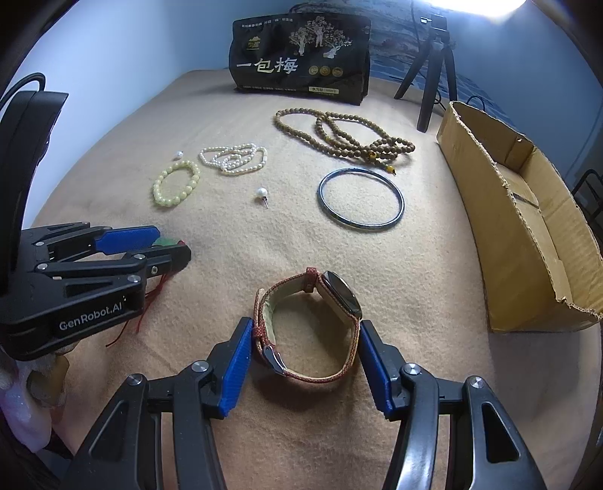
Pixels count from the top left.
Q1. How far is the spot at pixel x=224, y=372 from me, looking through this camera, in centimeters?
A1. 7.4 centimeters

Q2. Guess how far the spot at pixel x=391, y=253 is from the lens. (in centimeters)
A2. 15.3 centimeters

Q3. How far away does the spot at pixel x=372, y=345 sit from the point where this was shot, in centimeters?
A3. 9.3 centimeters

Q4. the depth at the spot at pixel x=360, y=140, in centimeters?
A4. 22.9 centimeters

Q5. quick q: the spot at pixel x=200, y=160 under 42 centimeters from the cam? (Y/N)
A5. Y

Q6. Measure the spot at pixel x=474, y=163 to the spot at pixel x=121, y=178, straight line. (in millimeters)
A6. 382 millimeters

